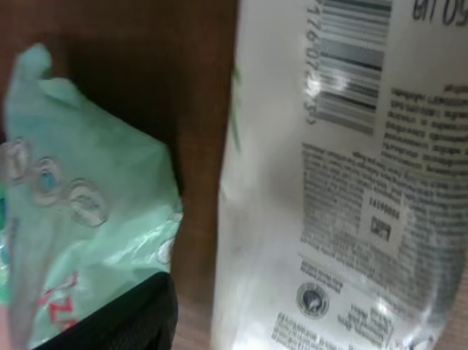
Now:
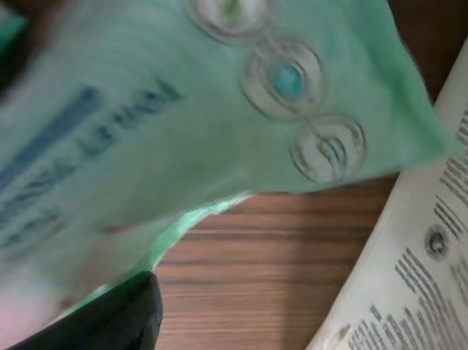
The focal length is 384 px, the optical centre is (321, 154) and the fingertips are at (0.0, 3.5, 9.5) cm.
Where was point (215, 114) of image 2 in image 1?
[32, 221]
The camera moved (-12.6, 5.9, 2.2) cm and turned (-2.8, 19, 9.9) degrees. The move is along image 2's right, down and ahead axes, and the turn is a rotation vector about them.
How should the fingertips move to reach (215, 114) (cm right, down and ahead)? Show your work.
Same point in image 1: (32, 221)
Lens distortion: small
Corrected for the turn = (32, 221) rotated by (2.8, -19, -9.9) degrees = (-215, 307)
Parallax in x = -215 - 215 = -430 px
Pixels from centre = -215 - 321 = -536 px
Depth = (focal length · move right - pixels from centre · move ahead) / parallax = (384 · (-12.6) - (-536) · 2.2) / (-430) = (-4838.4 - (-1179.2)) / (-430) = -3659.2 / (-430) = 8.5 cm
Right of the camera = (x - centre x) · depth / focal length = (215 - 321) · 8.5 / 384 = -2.3 cm
Down from the camera = (y - centre y) · depth / focal length = (114 - 154) · 8.5 / 384 = -0.9 cm
From the fingertips = (right, down, depth) - fingertips = (-2.3, -0.9, 8.5) - (0.0, 3.5, 9.5) = (-2.3, -4.4, -1.0) cm
Between the fingers? no
